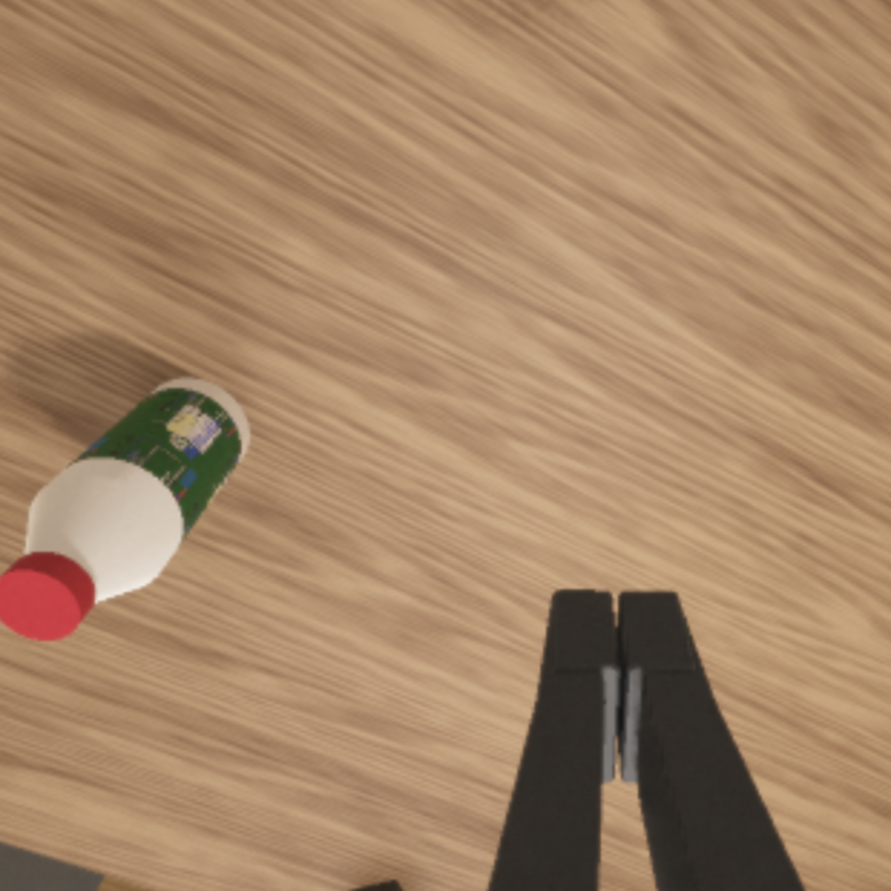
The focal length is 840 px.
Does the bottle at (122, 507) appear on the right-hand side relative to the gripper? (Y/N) N.
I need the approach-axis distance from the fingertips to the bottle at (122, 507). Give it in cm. Along the gripper's pointing direction, the bottle at (122, 507) lies ahead of the fingertips by 16.4 cm.
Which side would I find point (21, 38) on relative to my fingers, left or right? Measured against the claw, point (21, 38) lies left.
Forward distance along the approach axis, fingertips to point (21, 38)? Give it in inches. Moving straight along its axis, the tool tip reaches the level of point (21, 38) after 11.1 in.
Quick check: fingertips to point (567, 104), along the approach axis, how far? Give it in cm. In the gripper's forward direction, the gap from the tips to point (567, 104) measures 29.2 cm.
